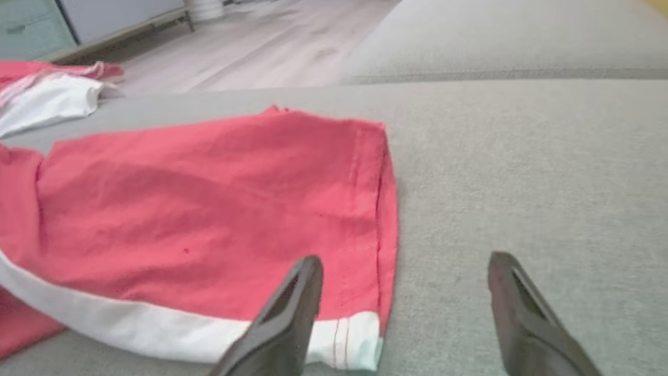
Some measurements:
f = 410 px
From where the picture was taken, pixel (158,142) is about 25 cm away.
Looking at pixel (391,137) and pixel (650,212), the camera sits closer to pixel (650,212).
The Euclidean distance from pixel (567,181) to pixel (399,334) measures 14 cm.
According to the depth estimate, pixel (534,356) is 7 cm from the camera.
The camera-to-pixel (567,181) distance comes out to 23 cm.
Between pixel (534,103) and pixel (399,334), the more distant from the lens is pixel (534,103).
